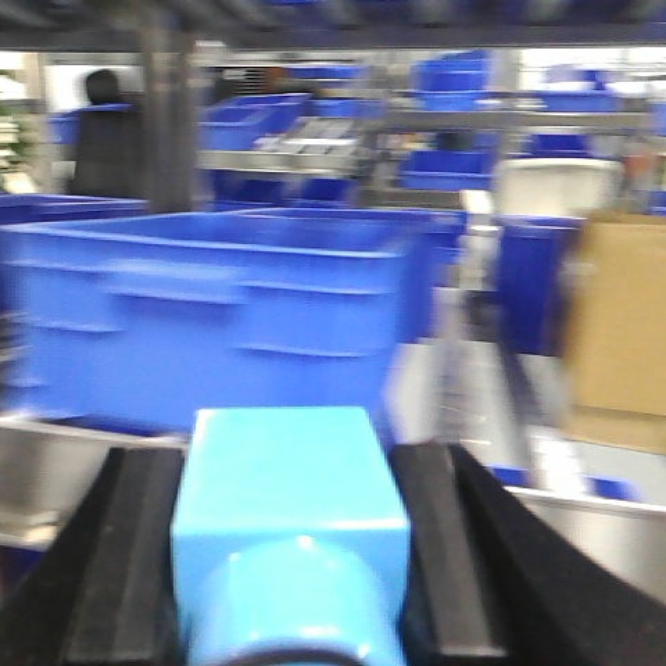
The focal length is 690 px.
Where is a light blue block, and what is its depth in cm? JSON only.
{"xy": [290, 514], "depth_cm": 9.1}
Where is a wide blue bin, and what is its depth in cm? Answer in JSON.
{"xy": [200, 318], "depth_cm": 53.8}
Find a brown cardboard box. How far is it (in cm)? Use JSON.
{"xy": [650, 333], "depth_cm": 54.9}
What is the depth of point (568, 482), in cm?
57.7
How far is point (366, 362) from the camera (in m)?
0.532
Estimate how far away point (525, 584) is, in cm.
7.7
